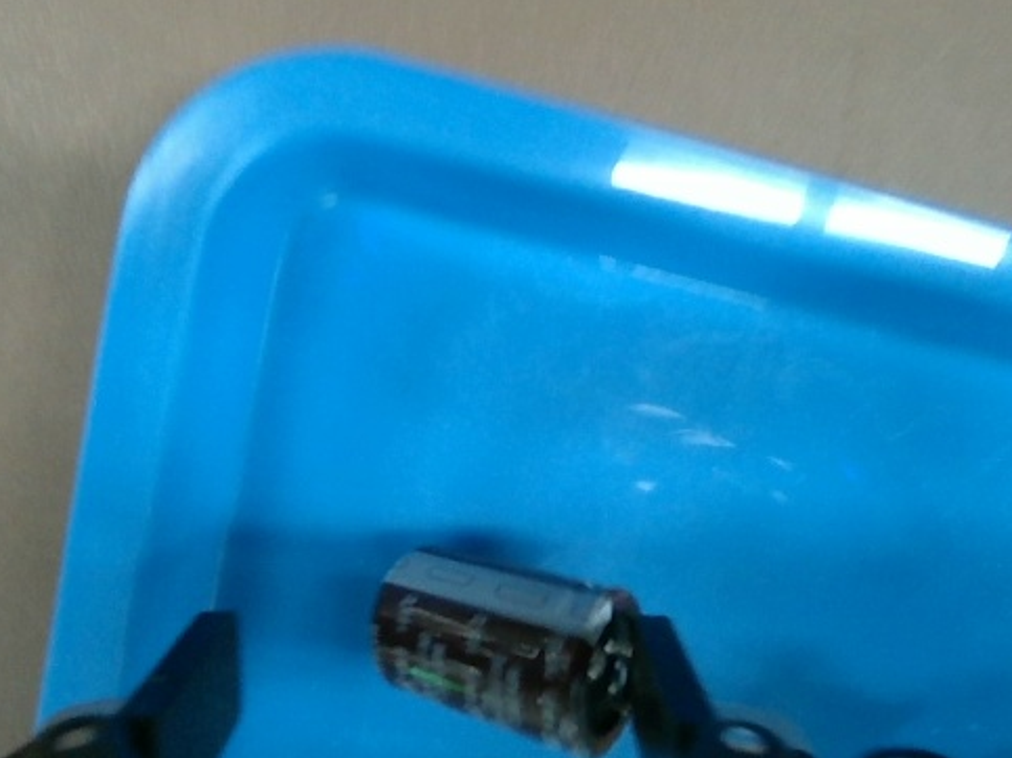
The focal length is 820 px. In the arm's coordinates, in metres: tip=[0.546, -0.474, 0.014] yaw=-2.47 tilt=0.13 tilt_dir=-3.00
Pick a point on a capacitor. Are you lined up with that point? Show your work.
Capacitor: at (503, 654)
Going straight down, the gripper lands at: (433, 671)
Offset right in the image ≈ 0.012 m
Offset up in the image ≈ 0.016 m
Image right, in the arm's axes = (cos(yaw), sin(yaw)) = (cos(-2.47), sin(-2.47)) = (-0.783, -0.622)
Image up, in the arm's axes = (-sin(yaw), cos(yaw)) = (0.622, -0.783)
Move = offset right × image right + offset up × image up = 0.012 × (-0.783, -0.622) + 0.016 × (0.622, -0.783) = (0.001, -0.020) m
Goal = tip + move = (0.546, -0.474) + (0.001, -0.020) = (0.547, -0.494) m
Length of the move = √(0.001² + (-0.020)²) = 0.02002 m
Lined up (within 0.02 m)? 0.02002 ≥ 0.02, so no
